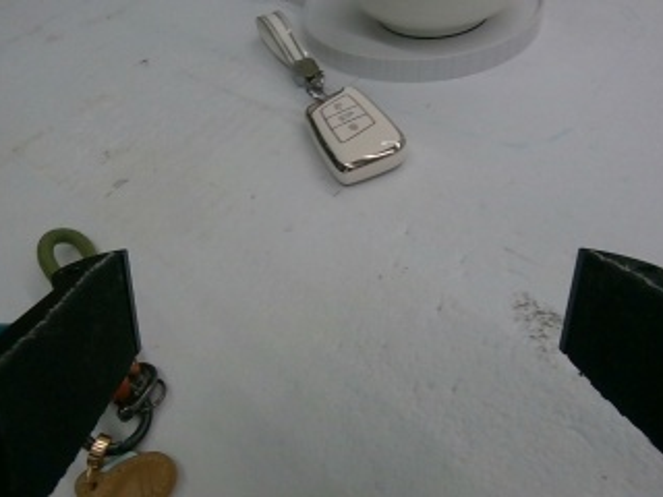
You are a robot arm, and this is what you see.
### The spot at pixel <249, 158> or the spot at pixel <581, 46>: which one is farther away from the camera? Format: JSON
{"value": "spot at pixel <581, 46>"}

### Estimate how far the spot at pixel <133, 456> lies from the spot at pixel <276, 197> in the physical scene. I need it in inches. Format: JSON
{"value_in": 5.3}

### Give the pixel coordinates of the glossy cream key fob. Format: JSON
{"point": [355, 131]}

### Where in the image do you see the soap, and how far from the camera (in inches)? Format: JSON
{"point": null, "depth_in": null}

